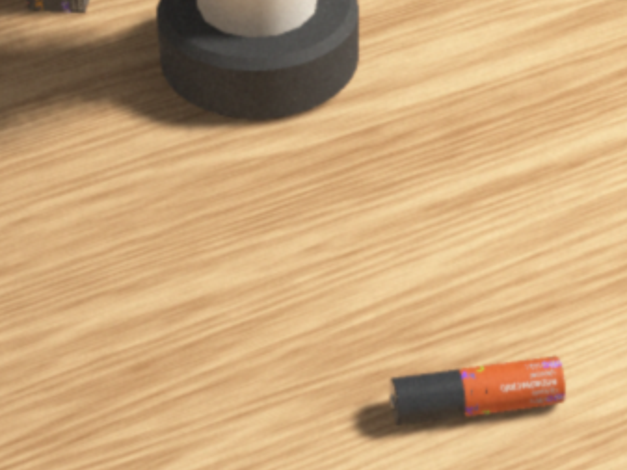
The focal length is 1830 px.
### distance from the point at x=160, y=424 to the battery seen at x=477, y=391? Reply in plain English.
Measured in 3D, the distance from the point at x=160, y=424 to the battery seen at x=477, y=391 is 12.1 centimetres.

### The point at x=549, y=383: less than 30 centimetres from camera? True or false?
False

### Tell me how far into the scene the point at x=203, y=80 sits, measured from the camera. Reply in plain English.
From the lens, the point at x=203, y=80 is about 82.3 centimetres away.

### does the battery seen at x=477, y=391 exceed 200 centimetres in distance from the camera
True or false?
False

